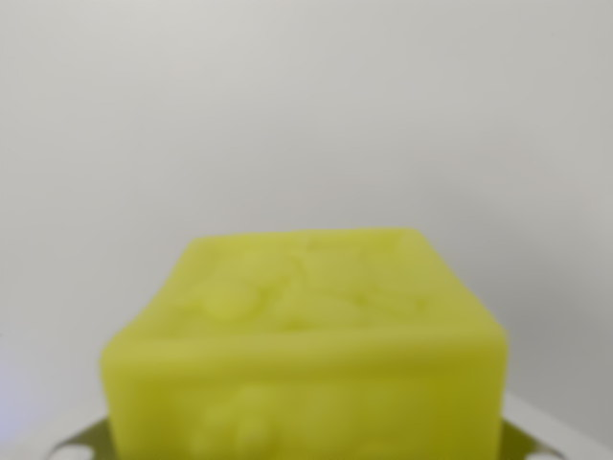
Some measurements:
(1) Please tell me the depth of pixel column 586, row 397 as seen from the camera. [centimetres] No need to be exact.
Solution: Around 39 centimetres.
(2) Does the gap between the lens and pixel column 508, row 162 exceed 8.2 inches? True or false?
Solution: true
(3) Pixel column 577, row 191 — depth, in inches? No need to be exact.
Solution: Roughly 14 inches.
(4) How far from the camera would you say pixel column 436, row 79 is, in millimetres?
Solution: The camera is 335 millimetres from pixel column 436, row 79.
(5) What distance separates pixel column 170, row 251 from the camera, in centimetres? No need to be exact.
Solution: Depth: 37 centimetres.
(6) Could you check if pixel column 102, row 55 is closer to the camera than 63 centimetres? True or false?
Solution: true
